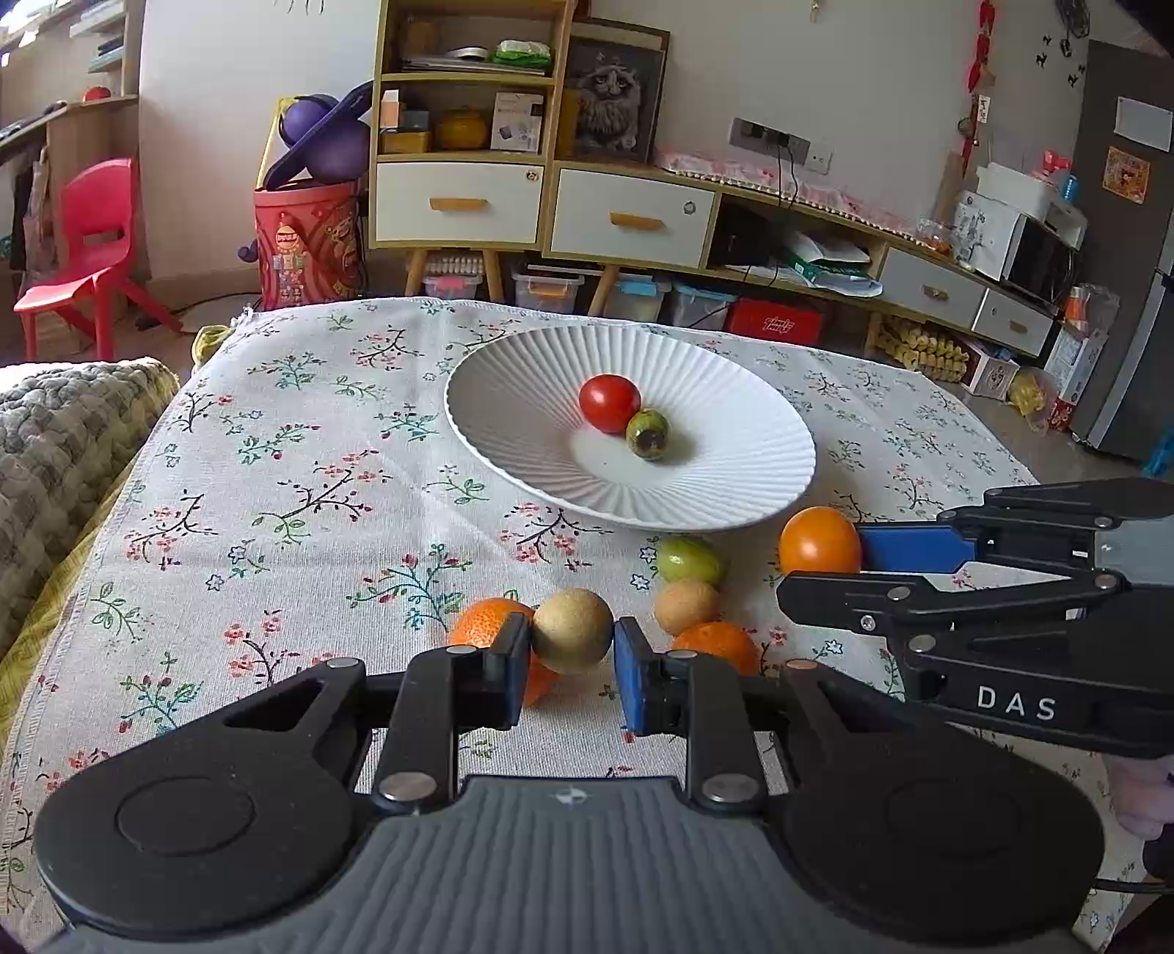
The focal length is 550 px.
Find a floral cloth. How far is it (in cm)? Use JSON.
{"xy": [293, 478], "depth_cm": 26.8}
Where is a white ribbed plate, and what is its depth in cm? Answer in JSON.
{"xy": [734, 410], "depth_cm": 33.8}
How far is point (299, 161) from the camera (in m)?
0.92
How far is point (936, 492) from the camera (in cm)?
36.4
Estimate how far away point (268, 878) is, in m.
0.04
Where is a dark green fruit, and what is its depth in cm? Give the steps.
Pixel: (646, 434)
Opposite edges: (643, 458), (650, 409)
Apparent size = √((650 − 643)² + (458 − 409)²) = 49 px
True size ≈ 2.8 cm
Distance from the camera = focal length × true size ÷ apparent size = 550 × 2.8 ÷ 49 = 31.4 cm
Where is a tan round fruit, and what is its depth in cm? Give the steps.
Pixel: (573, 629)
Opposite edges: (570, 587), (577, 672)
Apparent size = √((577 − 570)² + (672 − 587)²) = 85 px
True size ≈ 2.4 cm
Distance from the camera = focal length × true size ÷ apparent size = 550 × 2.4 ÷ 85 = 15.5 cm
